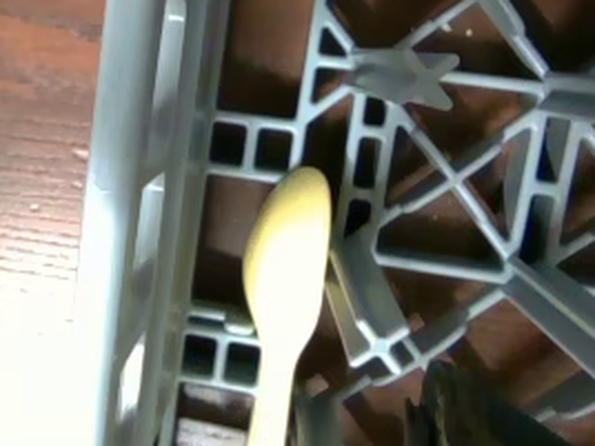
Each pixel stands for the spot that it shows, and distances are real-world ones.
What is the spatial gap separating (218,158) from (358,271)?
0.059m

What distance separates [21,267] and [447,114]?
0.145 metres

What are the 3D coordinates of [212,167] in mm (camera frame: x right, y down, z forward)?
(-26, -16, 212)

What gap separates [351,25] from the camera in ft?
0.719

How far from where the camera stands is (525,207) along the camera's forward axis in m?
0.218

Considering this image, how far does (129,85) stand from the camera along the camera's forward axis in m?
0.126

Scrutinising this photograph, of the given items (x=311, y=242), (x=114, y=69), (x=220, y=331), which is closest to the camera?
(x=114, y=69)

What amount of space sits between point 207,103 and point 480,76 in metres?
0.076

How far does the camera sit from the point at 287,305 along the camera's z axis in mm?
206

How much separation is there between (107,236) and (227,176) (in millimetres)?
98

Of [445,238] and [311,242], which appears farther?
[445,238]

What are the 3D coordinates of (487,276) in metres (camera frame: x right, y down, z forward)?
(0.052, 0.015, 0.222)

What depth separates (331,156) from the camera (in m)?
0.219

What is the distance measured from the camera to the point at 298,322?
20.7 cm

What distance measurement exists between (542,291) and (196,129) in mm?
98

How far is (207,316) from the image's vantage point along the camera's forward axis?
22.3 cm

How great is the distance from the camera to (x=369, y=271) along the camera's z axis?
18.3 cm

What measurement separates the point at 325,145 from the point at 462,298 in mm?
62

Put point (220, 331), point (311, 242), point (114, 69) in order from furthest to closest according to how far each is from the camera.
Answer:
point (220, 331)
point (311, 242)
point (114, 69)

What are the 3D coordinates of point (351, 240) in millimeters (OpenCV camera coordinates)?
(14, 5, 212)

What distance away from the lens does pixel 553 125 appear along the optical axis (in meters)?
0.216

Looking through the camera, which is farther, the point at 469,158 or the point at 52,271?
the point at 52,271

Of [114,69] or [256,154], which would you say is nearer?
[114,69]
